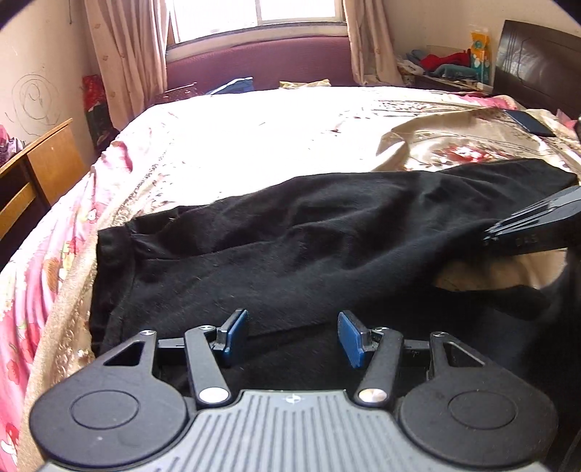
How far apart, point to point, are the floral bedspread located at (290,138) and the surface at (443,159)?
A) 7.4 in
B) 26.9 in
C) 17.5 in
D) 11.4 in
D
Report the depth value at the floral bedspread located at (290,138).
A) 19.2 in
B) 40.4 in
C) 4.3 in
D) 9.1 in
A
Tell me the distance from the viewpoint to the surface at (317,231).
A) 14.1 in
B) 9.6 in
B
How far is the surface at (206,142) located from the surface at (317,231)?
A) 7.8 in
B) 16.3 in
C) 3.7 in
B
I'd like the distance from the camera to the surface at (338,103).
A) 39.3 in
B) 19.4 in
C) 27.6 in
C
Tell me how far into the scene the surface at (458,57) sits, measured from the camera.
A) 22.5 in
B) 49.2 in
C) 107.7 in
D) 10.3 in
B
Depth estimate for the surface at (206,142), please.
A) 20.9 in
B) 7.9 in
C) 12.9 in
A
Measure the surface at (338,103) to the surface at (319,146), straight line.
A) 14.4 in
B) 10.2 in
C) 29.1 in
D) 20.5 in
A
